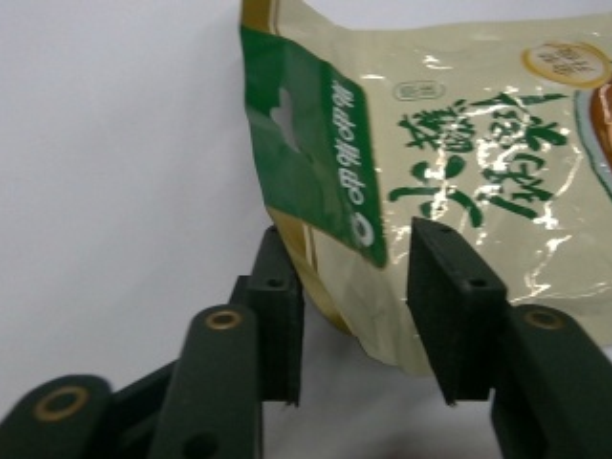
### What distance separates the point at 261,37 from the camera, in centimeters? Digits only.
12.0

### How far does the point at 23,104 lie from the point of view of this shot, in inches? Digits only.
5.9

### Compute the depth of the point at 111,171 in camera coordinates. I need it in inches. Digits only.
5.5

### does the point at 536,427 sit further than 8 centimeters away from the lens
Nope

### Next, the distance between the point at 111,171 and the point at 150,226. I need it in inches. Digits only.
1.0

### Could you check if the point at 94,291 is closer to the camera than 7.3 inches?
Yep

